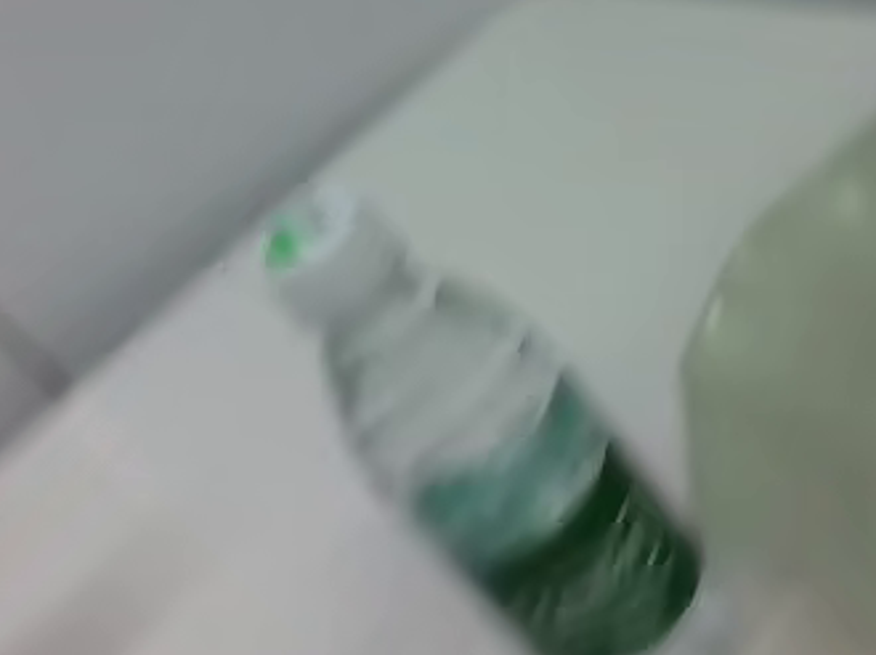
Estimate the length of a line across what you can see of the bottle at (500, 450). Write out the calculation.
Physical span ≈ 5.3 cm
Edge pixels: (410, 516), (580, 393)
Span in pixels = √((580 − 410)² + (516 − 393)²) = 210 px
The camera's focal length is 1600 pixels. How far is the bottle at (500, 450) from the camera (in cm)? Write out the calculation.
Distance = focal length × physical span / span in pixels = 1600 × 5.3 / 210 = 40.4 cm
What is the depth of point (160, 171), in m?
0.836
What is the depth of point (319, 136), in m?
0.874
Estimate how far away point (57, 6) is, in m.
0.790
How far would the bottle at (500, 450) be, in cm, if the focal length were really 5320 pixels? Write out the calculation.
Distance = focal length × physical span / span in pixels = 5320 × 5.3 / 210 = 134.3 cm
